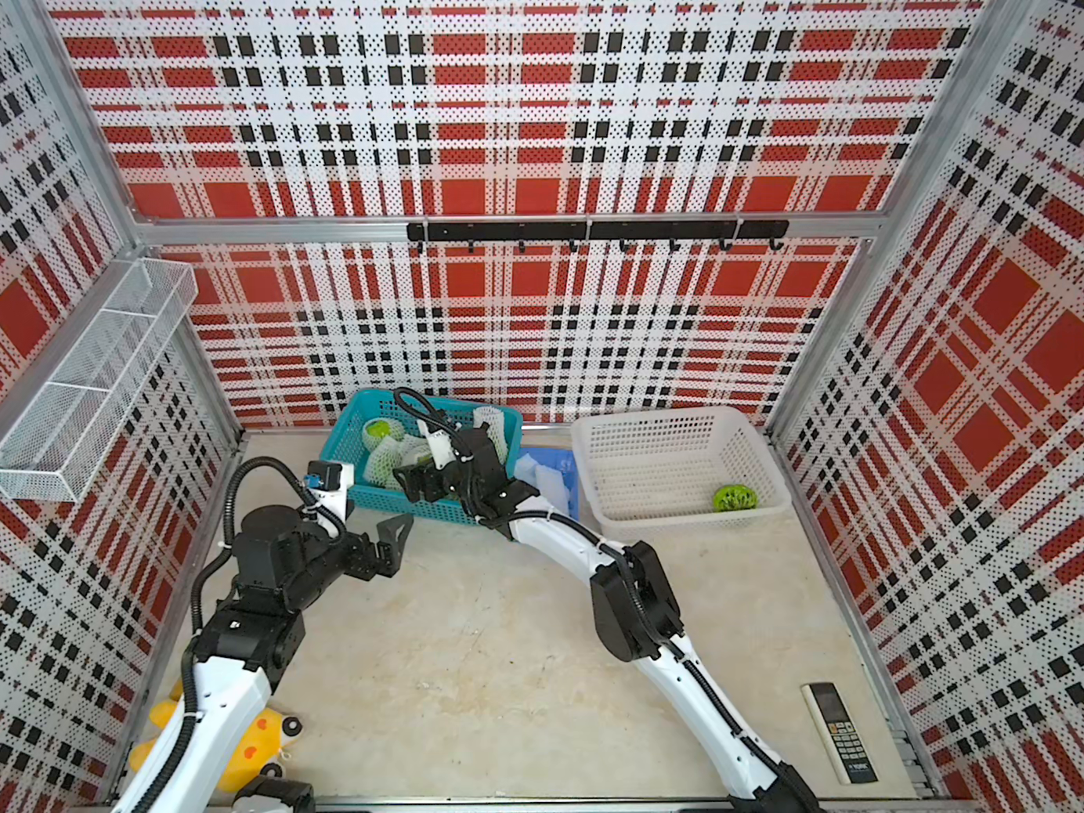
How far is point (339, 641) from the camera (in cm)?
93.9
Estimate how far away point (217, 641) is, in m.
0.541
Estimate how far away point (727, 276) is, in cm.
100.7
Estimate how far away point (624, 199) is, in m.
0.898
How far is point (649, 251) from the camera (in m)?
0.970
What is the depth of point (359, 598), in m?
0.986
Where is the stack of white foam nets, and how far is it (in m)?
(547, 481), 1.099 m
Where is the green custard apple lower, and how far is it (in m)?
(728, 497), 1.031 m
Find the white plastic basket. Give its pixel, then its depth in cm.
(662, 470), 115.0 cm
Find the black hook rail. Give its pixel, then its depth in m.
(426, 231), 0.895 m
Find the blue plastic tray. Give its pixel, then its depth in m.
(558, 458), 1.135 m
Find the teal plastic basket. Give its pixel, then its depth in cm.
(348, 412), 113.8 cm
